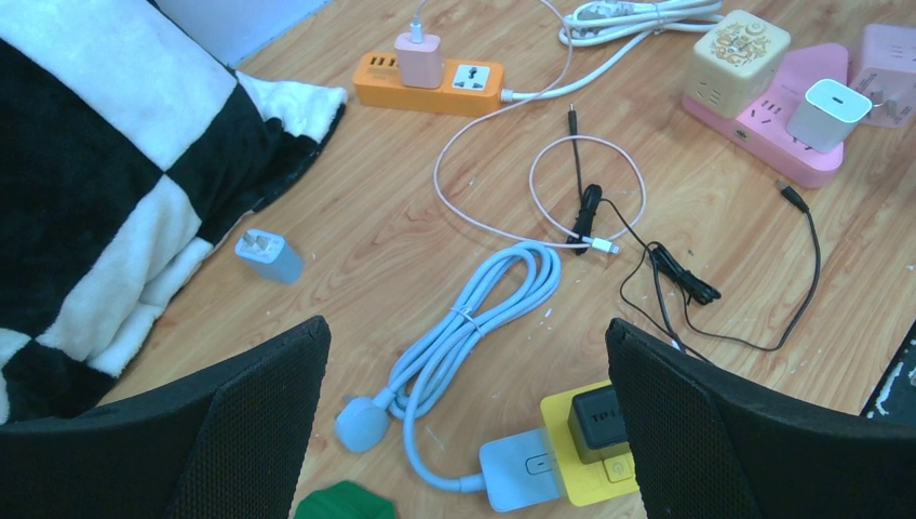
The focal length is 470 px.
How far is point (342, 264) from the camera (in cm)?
42.4
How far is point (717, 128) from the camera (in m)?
0.443
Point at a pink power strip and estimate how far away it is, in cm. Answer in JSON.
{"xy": [755, 130], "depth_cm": 41.1}
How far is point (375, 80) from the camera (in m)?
0.488
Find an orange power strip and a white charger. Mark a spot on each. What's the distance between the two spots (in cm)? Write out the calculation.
Orange power strip: at (466, 96), depth ≈ 46.9 cm
White charger: at (834, 107), depth ≈ 35.6 cm
Gap across the image ≈ 28.9 cm
Depth gap = 46.9 - 35.6 = 11.3 cm
Distance = √(gap across the image² + depth gap²) = √(28.9² + 11.3²) = 31.0 cm
